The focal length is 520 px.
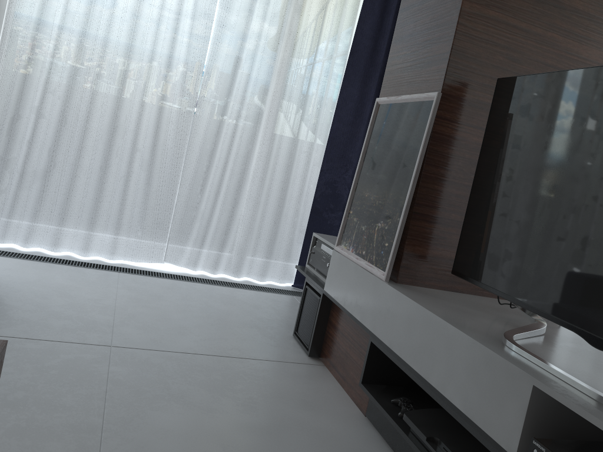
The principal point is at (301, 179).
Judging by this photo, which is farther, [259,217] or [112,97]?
[259,217]

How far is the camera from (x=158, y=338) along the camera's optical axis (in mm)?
2190

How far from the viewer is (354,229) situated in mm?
2208

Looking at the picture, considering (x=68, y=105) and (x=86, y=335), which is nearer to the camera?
(x=86, y=335)

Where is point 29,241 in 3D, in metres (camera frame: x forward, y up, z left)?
(3.02, -0.36, 1.58)

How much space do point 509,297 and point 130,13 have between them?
260 centimetres

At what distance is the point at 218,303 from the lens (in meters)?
2.83

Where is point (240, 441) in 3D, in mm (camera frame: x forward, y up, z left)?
(1558, -785, 183)

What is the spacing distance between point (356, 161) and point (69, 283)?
1.93m

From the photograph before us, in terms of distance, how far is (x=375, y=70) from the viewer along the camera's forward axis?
3.53 metres

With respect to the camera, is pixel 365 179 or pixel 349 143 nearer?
pixel 365 179

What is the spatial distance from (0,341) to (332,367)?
1.43 m

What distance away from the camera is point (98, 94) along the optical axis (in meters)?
3.07

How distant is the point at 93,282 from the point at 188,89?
4.16ft

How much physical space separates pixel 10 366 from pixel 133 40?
1.97 meters

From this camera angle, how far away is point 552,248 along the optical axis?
1442 mm

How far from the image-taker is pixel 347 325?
217cm

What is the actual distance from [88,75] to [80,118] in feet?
0.84

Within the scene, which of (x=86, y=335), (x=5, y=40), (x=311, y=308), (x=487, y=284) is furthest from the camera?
(x=5, y=40)

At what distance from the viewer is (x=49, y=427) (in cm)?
142

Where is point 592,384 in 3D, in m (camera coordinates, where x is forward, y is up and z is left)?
(1.21, -0.48, -0.68)

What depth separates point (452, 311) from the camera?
164 cm

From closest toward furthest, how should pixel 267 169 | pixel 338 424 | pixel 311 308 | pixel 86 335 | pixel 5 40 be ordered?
1. pixel 338 424
2. pixel 86 335
3. pixel 311 308
4. pixel 5 40
5. pixel 267 169
